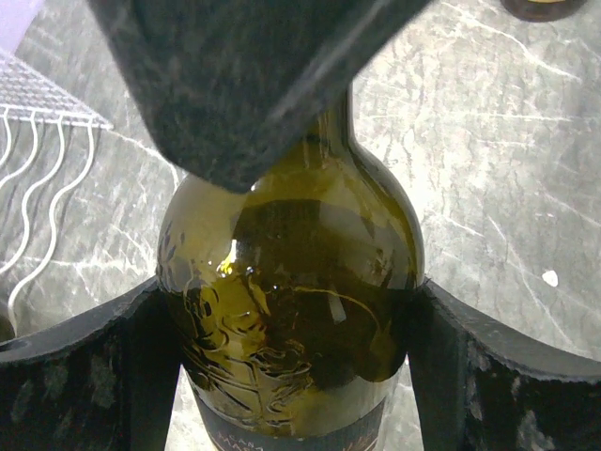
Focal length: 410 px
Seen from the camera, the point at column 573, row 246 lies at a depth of 0.256 m.
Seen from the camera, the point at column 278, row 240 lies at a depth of 0.084 m.
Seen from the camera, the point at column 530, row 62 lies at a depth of 0.303 m.
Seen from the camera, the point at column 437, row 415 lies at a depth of 0.103 m.
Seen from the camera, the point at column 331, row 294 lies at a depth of 0.086 m.
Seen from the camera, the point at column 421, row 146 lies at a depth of 0.312 m.
